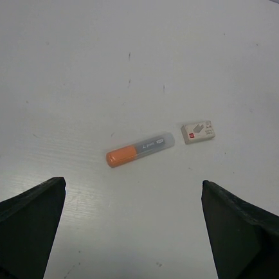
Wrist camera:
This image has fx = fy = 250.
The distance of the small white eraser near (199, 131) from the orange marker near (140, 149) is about 11 centimetres.
